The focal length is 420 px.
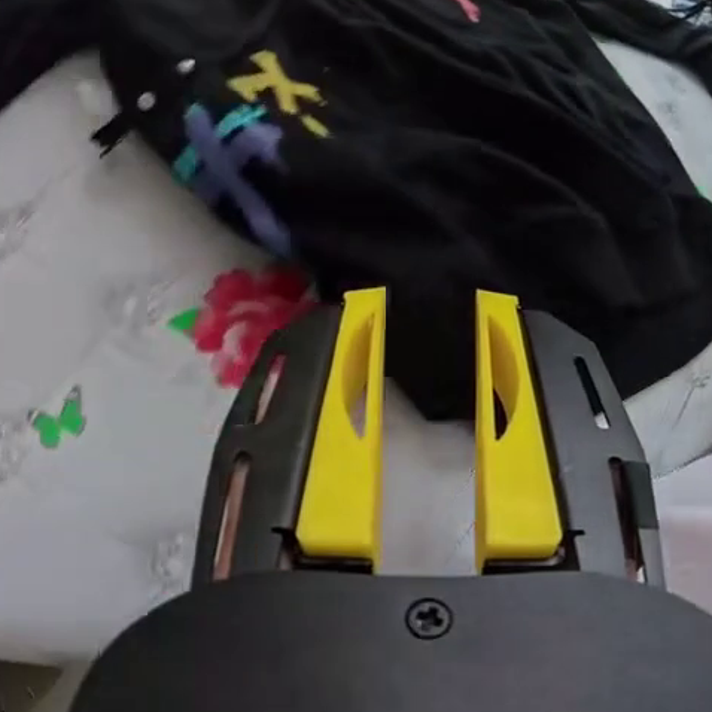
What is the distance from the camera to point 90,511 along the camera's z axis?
204mm

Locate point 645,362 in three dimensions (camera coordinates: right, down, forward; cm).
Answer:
(22.0, 1.1, 27.1)

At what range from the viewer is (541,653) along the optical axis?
4.5cm

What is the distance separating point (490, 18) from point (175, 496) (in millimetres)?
485

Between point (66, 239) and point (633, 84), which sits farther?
point (633, 84)

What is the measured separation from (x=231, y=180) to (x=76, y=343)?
13.2 centimetres

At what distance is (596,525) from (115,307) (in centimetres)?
25.9

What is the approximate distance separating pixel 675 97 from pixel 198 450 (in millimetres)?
696

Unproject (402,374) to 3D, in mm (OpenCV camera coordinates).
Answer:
(26, 11, 238)

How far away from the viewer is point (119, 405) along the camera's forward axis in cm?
22.2

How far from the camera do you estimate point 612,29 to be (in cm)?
39.8

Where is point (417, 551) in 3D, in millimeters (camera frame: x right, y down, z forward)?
(32, 114, 230)

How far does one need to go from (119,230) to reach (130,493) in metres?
0.158

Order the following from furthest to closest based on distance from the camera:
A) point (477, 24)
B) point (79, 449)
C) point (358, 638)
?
point (477, 24) > point (79, 449) > point (358, 638)

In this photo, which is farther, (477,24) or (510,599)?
(477,24)

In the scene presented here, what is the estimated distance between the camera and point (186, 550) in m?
0.208

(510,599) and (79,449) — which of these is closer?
(510,599)

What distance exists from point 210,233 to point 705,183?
0.537 meters

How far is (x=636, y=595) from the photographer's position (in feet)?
0.154

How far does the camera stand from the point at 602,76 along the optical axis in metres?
0.326

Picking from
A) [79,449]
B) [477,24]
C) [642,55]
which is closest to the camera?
[79,449]

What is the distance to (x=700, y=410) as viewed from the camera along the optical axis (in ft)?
0.937

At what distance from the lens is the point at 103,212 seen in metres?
0.246
